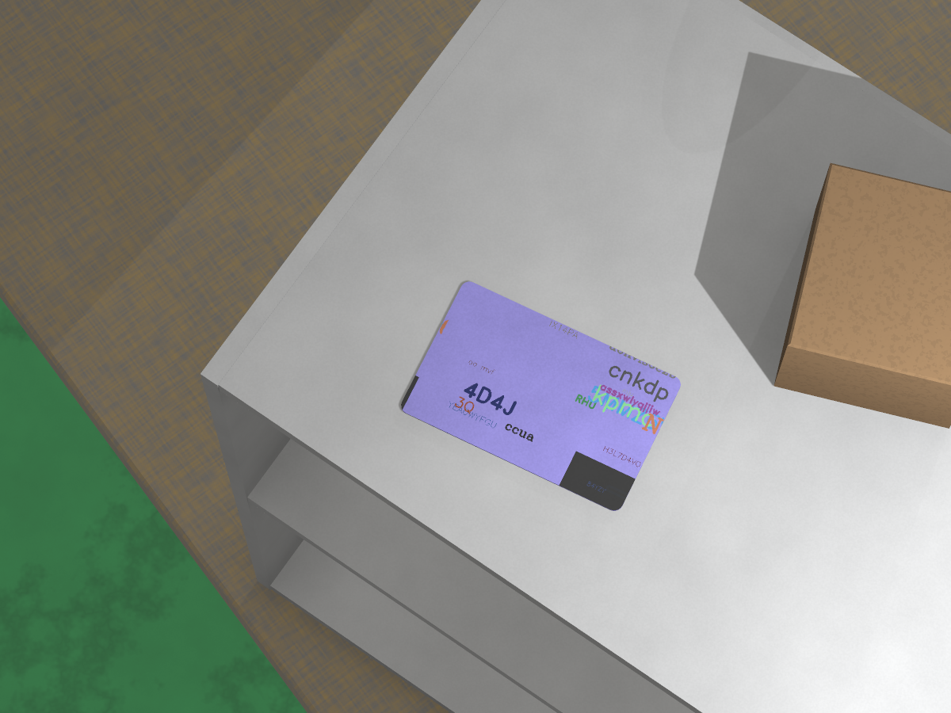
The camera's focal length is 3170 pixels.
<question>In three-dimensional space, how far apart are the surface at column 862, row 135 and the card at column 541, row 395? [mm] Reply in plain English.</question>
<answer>Straight-line distance, the surface at column 862, row 135 to the card at column 541, row 395: 153 mm.</answer>
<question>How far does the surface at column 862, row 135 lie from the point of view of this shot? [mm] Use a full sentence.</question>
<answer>The camera is separated from the surface at column 862, row 135 by 1149 mm.</answer>
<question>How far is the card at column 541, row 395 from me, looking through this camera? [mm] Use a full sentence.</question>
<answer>The card at column 541, row 395 appears at a camera distance of 1119 mm.</answer>
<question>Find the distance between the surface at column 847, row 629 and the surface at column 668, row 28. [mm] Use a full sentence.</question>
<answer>The distance from the surface at column 847, row 629 to the surface at column 668, row 28 is 232 mm.</answer>
